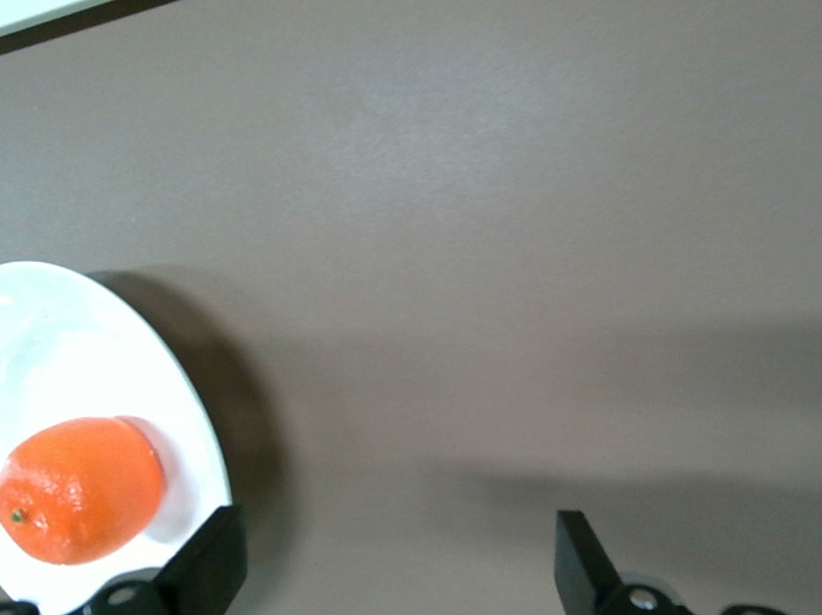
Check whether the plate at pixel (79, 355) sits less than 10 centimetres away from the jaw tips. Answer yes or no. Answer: no
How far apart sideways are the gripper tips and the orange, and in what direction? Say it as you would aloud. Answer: sixteen centimetres left
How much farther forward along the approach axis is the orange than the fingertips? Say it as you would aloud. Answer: nine centimetres
